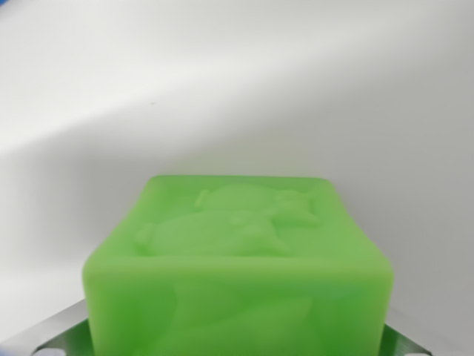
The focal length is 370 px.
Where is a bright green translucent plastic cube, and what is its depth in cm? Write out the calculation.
Location: (221, 266)
Opposite edges: (85, 265), (389, 265)
Apparent span = 389 - 85 = 304 px
True span ≈ 5.7 cm
Distance = focal length * true span / apparent span = 370 * 5.7 / 304 = 6.9 cm
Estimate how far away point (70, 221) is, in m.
0.12
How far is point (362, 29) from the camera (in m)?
0.10
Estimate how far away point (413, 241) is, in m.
0.12
